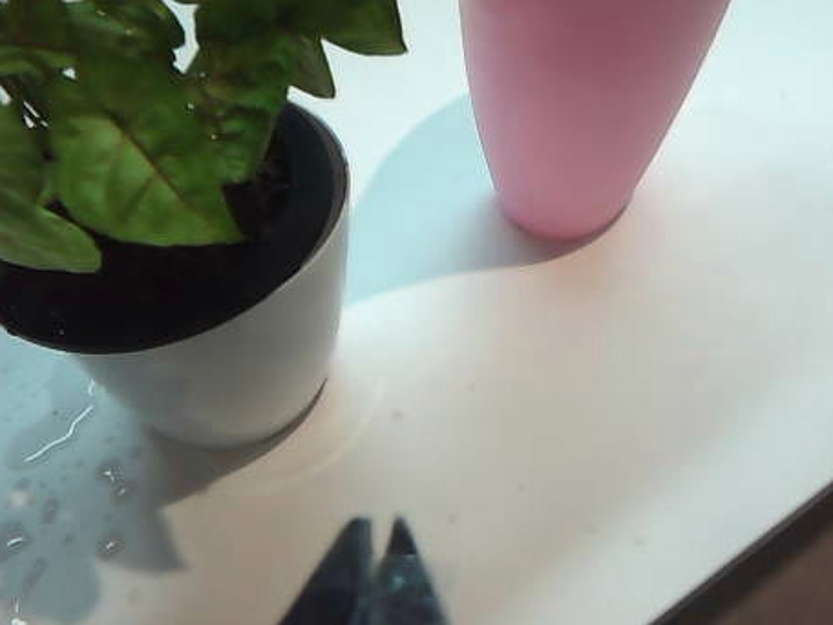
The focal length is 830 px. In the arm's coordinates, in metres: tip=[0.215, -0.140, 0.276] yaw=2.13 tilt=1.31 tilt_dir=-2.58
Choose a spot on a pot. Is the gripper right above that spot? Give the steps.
Pot: pixel (212, 337)
Spot straight below the gripper: below the image
Error right in the image ≈ -0.077 m
Error up in the image ≈ 0.131 m
Image right, in the arm's axes = (cos(yaw), sin(yaw)) = (cos(2.13), sin(2.13)) = (-0.531, 0.848)
Image up, in the arm's axes = (-sin(yaw), cos(yaw)) = (-0.848, -0.531)
Move = error right × image right + error up × image up = -0.077 × (-0.531, 0.848) + 0.131 × (-0.848, -0.531) = (-0.070, -0.135) m
Goal = tip + move = (0.215, -0.140) + (-0.070, -0.135) = (0.145, -0.275) m
Length of the move = √((-0.070)² + (-0.135)²) = 0.152 m
Lined up (within 0.02 m)? 0.152 ≥ 0.02, so no
